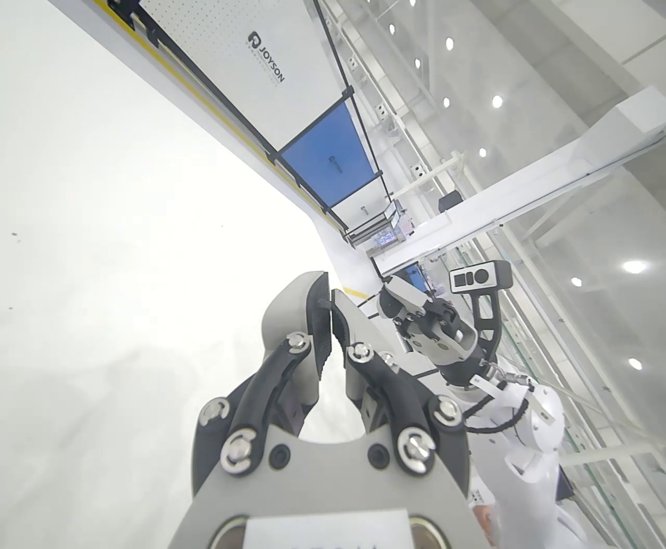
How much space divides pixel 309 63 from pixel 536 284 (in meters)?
4.945

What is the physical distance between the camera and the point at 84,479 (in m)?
0.122

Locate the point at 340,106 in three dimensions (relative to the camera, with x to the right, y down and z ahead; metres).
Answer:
(0.092, -1.587, 2.029)

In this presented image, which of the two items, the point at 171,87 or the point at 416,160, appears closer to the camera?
the point at 171,87

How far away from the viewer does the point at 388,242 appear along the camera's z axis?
175.75 inches

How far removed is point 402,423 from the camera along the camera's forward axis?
6.7cm

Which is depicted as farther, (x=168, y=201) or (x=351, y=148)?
(x=351, y=148)

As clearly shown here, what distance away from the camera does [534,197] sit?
284.2 cm

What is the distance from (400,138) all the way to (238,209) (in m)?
5.886

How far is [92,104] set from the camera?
22.9cm

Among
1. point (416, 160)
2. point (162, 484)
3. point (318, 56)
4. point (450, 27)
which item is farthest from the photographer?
point (416, 160)

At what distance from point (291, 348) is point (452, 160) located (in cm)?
551.6

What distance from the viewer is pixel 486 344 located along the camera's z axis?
0.277 m

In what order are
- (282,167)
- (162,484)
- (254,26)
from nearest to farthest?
1. (162,484)
2. (254,26)
3. (282,167)

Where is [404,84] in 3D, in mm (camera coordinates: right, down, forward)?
(1573, -4300, 4868)

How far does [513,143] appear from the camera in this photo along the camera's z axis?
3.461 meters

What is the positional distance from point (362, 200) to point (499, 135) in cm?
246.7

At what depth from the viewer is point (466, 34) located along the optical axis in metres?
3.226

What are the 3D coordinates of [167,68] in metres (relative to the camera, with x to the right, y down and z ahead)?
(-1.052, -1.436, 1.483)

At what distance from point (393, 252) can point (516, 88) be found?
2.712 m

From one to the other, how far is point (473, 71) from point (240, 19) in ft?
12.545

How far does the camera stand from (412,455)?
0.061 meters

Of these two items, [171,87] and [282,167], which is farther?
[282,167]
